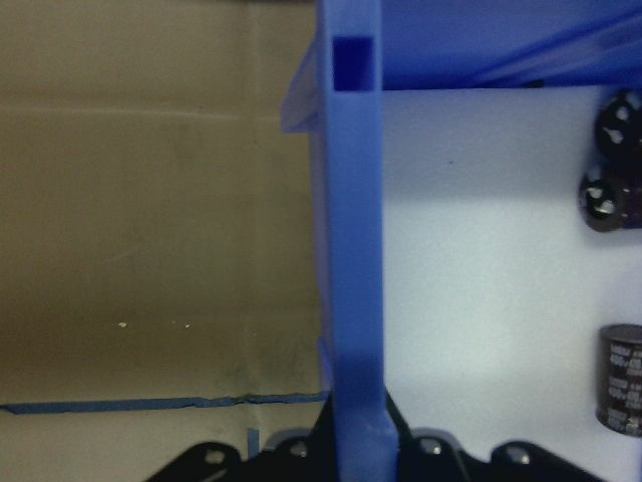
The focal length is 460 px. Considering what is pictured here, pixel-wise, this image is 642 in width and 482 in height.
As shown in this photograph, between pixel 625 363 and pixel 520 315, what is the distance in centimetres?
5.9

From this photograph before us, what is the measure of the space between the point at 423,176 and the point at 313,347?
220 mm

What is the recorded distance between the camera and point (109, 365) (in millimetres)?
372

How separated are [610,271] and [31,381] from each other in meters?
0.411

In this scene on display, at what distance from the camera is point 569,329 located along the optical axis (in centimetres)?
23.9

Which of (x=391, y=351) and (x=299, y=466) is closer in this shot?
(x=299, y=466)

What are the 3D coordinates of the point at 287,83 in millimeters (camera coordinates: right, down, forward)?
(-28, -115, 341)

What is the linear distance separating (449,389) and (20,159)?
32.4 cm

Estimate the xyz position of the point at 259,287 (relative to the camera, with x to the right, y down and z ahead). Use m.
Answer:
(-0.053, 0.038, 0.374)

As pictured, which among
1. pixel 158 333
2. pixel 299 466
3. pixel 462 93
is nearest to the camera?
pixel 299 466

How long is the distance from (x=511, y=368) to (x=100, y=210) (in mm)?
296

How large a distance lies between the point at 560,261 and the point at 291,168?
0.201m

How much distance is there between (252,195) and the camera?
0.357 metres

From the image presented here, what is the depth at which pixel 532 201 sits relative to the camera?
225mm

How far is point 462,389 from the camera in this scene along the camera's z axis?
0.788 ft

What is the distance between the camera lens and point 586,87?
0.718 ft

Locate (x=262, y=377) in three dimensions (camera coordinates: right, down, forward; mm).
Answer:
(-53, 116, 393)

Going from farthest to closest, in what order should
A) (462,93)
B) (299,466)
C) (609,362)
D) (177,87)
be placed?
(177,87), (609,362), (462,93), (299,466)

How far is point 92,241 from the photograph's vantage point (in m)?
0.349

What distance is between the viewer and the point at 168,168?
34.4 centimetres

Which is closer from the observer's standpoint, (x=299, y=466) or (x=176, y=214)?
(x=299, y=466)

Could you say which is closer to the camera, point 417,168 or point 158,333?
point 417,168

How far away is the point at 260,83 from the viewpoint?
0.339 metres
